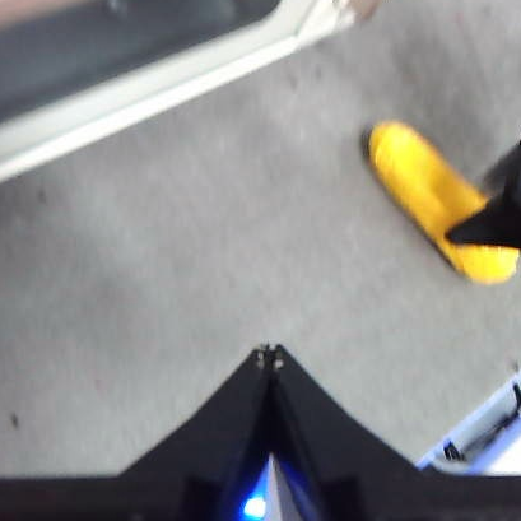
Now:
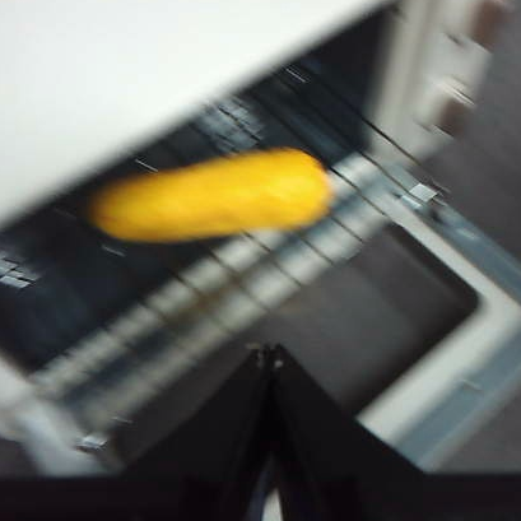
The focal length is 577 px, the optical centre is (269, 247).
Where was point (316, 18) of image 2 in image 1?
out of view
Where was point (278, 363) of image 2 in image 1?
on the gripper
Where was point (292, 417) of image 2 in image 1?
on the gripper
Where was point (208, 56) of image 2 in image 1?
out of view
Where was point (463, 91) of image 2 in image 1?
out of view
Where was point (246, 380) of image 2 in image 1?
on the gripper
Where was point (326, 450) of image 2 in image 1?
on the gripper
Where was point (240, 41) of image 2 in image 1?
out of view
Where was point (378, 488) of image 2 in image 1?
on the gripper
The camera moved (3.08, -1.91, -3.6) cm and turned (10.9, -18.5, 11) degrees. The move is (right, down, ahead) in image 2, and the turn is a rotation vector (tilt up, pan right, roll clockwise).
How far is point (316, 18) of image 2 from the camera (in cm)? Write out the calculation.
Match in image 1: out of view, so can't triangulate
Depth ≈ 25.8 cm
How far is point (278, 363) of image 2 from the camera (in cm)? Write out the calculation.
Match in image 1: it moves with the camera, so can't triangulate
Depth ≈ 11.8 cm
